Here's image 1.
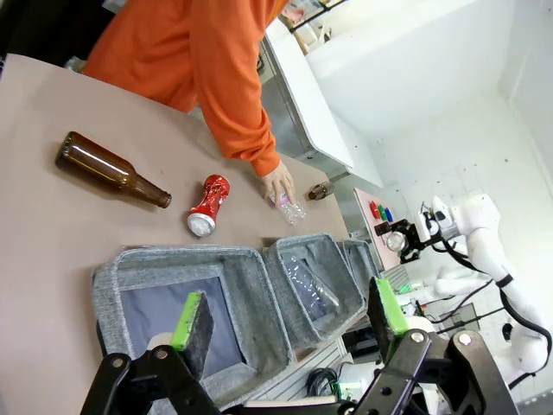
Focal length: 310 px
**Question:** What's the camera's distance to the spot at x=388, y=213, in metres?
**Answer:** 2.75 meters

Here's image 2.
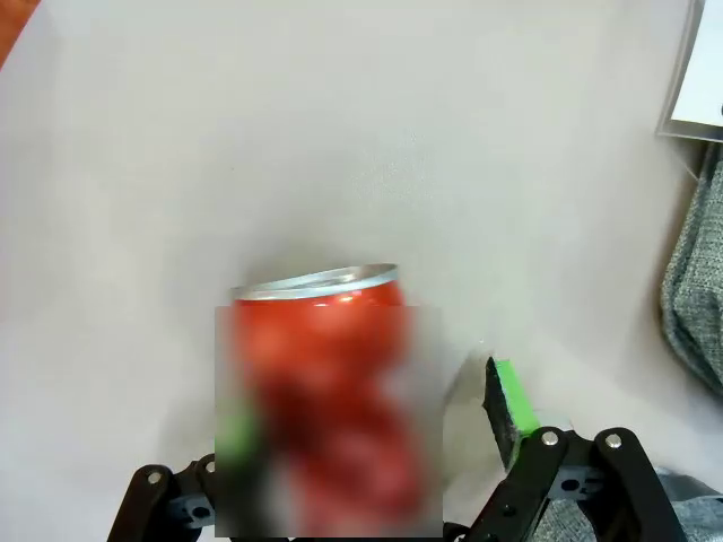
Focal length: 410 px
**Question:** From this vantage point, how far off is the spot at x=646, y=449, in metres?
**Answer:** 0.17 meters

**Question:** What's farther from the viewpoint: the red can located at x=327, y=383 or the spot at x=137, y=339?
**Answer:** the spot at x=137, y=339

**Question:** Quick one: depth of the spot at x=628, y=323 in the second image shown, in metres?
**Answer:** 0.16 meters

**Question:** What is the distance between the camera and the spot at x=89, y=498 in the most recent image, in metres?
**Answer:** 0.15 meters

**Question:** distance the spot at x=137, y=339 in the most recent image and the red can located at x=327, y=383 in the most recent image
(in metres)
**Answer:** 0.09 meters

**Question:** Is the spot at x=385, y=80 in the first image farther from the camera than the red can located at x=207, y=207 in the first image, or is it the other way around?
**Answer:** the spot at x=385, y=80 in the first image

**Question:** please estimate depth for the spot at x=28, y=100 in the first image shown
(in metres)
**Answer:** 0.34 meters

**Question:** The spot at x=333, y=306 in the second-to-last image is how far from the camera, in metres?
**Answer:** 0.81 meters

